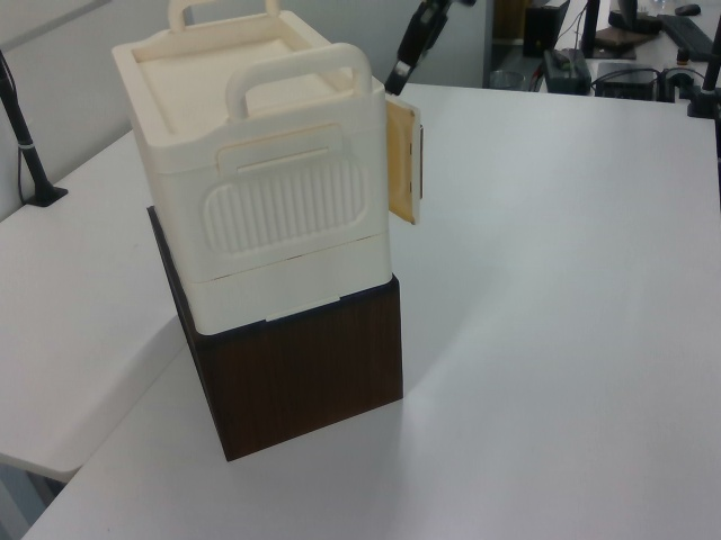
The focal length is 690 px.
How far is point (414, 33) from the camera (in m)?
0.782
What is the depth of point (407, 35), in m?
0.785
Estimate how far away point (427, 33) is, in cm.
77.1
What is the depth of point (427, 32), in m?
0.770
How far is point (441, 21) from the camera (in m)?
0.801
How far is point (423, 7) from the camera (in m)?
0.783
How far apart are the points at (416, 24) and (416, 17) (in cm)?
0.7
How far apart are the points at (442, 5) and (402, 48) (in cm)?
6.5
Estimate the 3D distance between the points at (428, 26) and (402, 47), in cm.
4.7
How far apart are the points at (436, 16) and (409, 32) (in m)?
0.036
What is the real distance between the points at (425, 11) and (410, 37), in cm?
3.2
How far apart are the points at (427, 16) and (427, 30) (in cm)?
1.6
